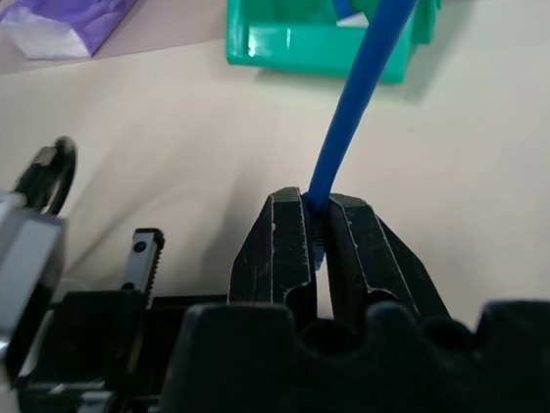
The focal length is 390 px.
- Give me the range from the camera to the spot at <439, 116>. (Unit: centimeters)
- 20.9cm.
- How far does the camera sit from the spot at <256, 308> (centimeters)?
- 6.1cm.
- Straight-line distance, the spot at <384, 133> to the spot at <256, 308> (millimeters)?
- 176mm.
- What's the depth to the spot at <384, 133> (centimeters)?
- 21.4cm.
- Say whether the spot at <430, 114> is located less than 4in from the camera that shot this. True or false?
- False.
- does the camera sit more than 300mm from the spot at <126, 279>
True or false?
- False.
